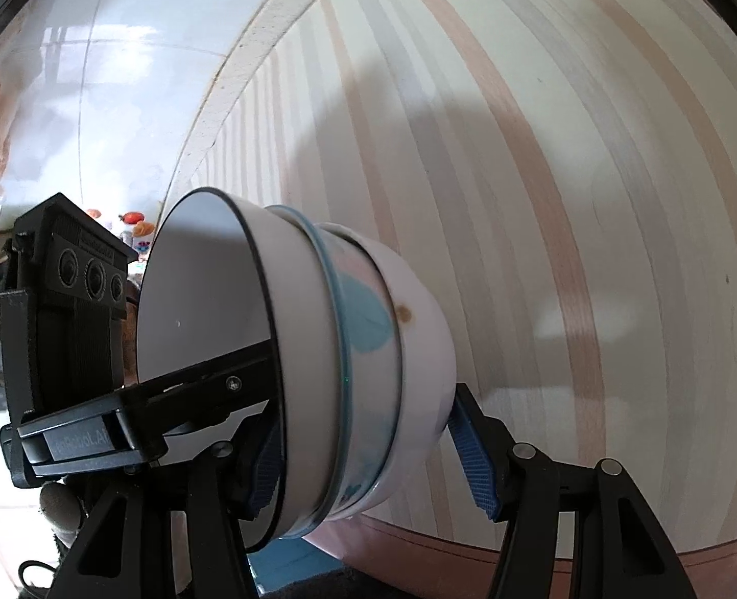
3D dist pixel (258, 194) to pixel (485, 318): 220 millimeters.
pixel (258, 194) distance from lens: 252 millimeters.
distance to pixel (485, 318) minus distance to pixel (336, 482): 32 millimeters.
